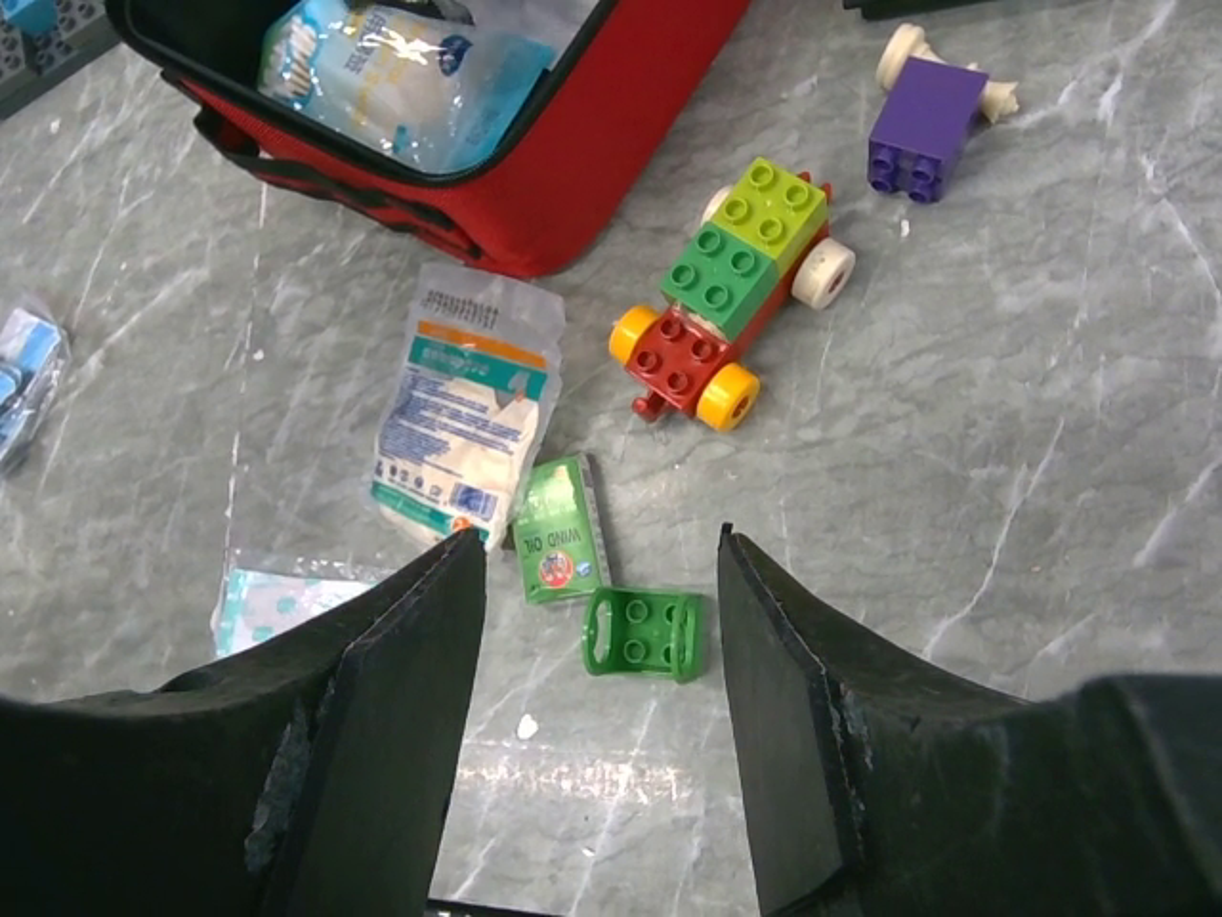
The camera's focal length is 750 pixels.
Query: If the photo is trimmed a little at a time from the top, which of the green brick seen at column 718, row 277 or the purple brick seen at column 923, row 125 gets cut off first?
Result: The purple brick.
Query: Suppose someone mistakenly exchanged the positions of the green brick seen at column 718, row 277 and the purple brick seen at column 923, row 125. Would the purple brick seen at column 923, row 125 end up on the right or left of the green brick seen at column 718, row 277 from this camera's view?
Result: Left.
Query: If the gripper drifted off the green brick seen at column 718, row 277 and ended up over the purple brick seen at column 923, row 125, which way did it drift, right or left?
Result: Right.
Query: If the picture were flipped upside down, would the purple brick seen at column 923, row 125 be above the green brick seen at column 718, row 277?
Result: No.
